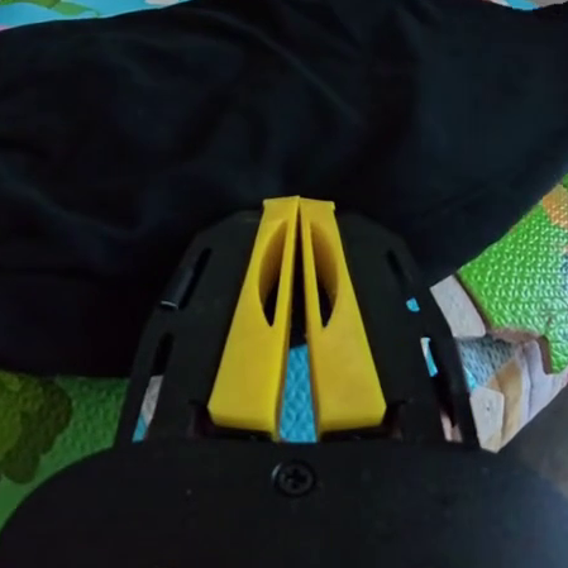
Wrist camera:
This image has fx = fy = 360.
Between the point at (486, 418) and the point at (549, 257), the one lying at greater depth is the point at (549, 257).
As far as I can tell, the point at (237, 367) is 76 millimetres from the camera.
Straight-line distance, the point at (185, 353) to the point at (549, 257): 251 millimetres.
The point at (266, 348) appears at a camera distance of 79 millimetres.
Measured in 3D, the distance from the point at (75, 433) to the point at (490, 332) is 225 millimetres.
Of the point at (75, 433) and the point at (490, 332), nearest the camera position is the point at (75, 433).
Measured from the camera, the point at (185, 353) is 78 millimetres away.
The direct distance between the point at (486, 418) and the point at (237, 367) works out to 160 millimetres.
